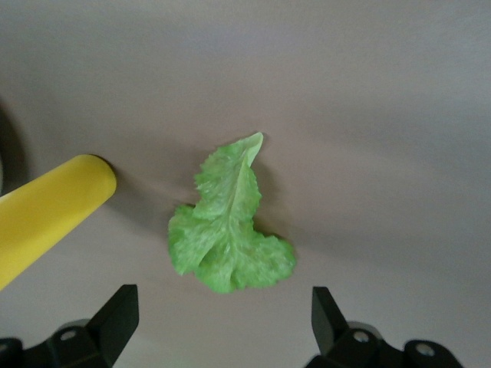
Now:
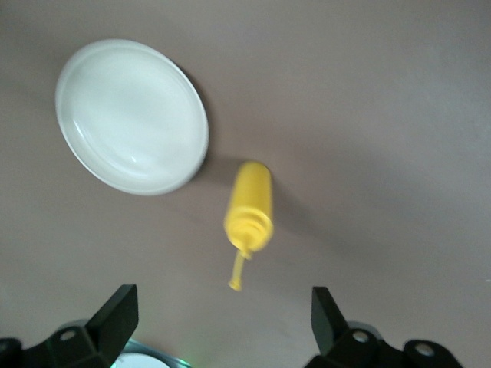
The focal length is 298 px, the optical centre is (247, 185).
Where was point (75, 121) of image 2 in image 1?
out of view
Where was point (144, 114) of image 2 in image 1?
out of view
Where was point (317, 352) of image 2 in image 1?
on the gripper
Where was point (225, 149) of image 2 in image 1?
[38, 142]
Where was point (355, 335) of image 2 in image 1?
on the gripper
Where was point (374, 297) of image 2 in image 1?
hidden
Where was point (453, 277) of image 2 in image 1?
[471, 282]
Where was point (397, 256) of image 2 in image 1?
[355, 260]
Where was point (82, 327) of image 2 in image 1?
on the gripper
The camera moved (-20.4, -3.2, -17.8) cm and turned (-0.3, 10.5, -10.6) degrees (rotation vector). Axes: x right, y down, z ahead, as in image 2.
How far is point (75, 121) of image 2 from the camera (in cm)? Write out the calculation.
Match in image 1: out of view, so can't triangulate
Depth ≈ 39.7 cm
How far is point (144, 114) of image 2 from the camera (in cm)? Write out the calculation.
Match in image 1: out of view, so can't triangulate
Depth ≈ 39.7 cm
